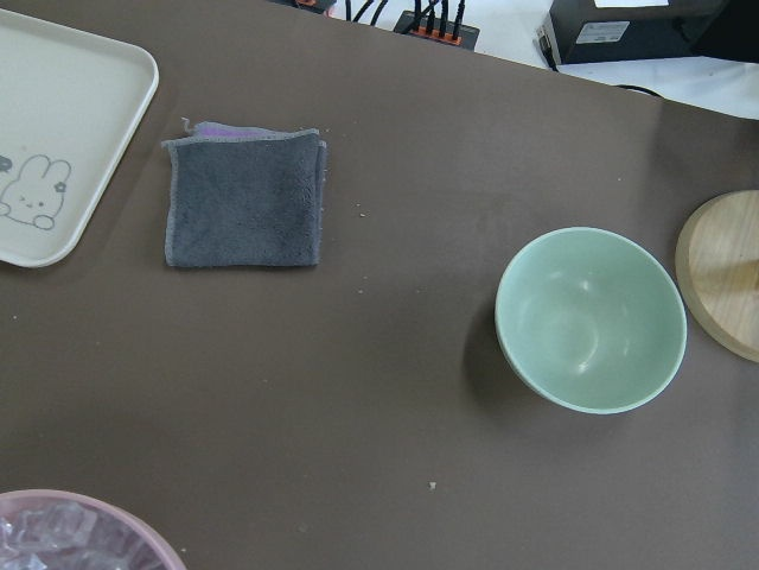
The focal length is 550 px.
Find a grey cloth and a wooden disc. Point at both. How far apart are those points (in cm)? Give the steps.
Grey cloth: pixel (246, 190), depth ≈ 46.0 cm
Wooden disc: pixel (718, 244), depth ≈ 45.3 cm
Gap across the image ≈ 39.5 cm
Depth gap = 46.0 - 45.3 = 0.7 cm
Total distance = √(gap across the image² + depth gap²) = √(39.5² + 0.7²) = 39.5 cm
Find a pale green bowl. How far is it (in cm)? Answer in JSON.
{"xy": [591, 314], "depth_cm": 42.9}
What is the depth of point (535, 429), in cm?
41.5
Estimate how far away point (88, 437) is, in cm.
40.5
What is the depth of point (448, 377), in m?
0.43
